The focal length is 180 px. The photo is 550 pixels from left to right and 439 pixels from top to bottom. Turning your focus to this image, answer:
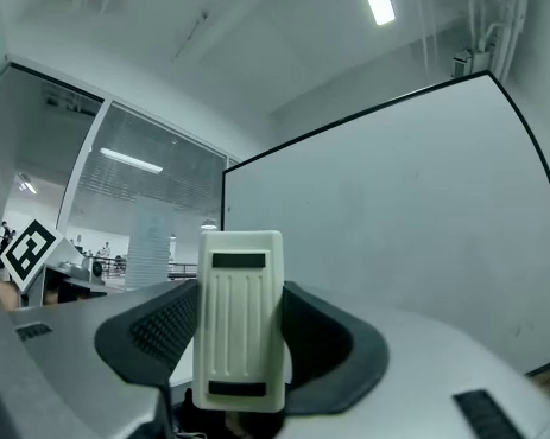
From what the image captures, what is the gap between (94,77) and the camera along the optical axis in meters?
0.69

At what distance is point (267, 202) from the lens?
69.7 cm

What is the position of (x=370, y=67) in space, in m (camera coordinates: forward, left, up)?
(2.044, -1.539, 2.213)

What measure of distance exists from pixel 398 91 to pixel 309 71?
1291mm

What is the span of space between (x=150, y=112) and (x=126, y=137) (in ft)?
1.09

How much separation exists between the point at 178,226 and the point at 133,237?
0.37 meters

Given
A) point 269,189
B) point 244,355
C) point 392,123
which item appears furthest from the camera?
point 269,189

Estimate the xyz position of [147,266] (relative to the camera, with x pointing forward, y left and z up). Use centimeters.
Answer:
(106.9, 87.9, -35.8)

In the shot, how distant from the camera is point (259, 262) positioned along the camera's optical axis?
0.341ft

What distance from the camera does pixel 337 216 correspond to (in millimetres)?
550

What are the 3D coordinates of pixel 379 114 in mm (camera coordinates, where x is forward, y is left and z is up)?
(509, -361, 335)

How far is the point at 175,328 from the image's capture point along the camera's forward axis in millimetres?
71

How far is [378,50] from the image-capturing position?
1763 mm

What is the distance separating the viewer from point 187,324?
0.08m

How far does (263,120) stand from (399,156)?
8.597 feet

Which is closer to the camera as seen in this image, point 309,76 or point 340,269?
point 340,269

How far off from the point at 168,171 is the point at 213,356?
1.52 m

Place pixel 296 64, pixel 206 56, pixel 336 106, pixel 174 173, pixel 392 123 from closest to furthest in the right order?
pixel 392 123
pixel 174 173
pixel 206 56
pixel 296 64
pixel 336 106

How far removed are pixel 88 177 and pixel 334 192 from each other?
1396 millimetres

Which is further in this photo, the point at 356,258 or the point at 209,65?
the point at 209,65

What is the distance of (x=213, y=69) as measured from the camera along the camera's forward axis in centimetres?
181.5

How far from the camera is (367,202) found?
509 millimetres

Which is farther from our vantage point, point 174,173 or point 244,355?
point 174,173
